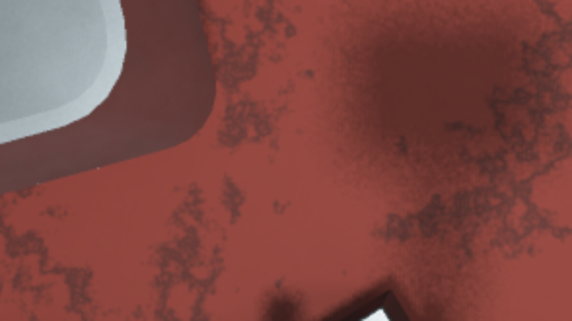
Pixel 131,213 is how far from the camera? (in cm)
approx. 23.0cm
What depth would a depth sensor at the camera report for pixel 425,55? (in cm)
approx. 21.7cm
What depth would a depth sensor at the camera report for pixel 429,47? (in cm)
approx. 21.7cm
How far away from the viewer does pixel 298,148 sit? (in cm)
approx. 22.2cm
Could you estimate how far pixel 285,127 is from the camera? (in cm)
approx. 22.3cm
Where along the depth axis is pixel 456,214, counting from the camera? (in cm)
approx. 21.3cm
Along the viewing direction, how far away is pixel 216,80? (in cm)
approx. 22.7cm
